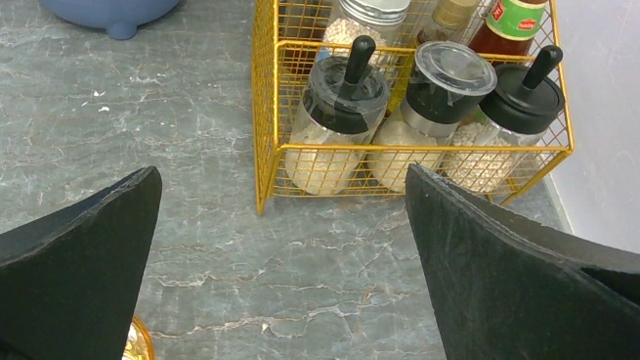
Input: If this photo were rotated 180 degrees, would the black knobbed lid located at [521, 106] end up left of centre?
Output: yes
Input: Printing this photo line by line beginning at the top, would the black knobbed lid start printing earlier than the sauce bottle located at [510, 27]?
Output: no
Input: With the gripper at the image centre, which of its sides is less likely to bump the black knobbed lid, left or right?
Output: left
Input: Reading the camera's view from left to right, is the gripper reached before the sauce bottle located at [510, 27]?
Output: yes
